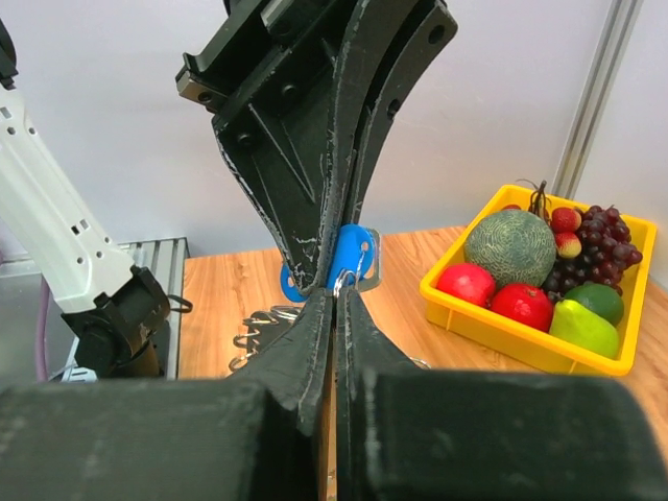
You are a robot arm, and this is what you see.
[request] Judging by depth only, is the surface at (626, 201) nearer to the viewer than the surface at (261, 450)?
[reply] no
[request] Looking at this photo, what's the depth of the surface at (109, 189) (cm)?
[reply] approx. 69.5 cm
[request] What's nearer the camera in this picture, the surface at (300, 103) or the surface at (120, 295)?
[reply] the surface at (300, 103)
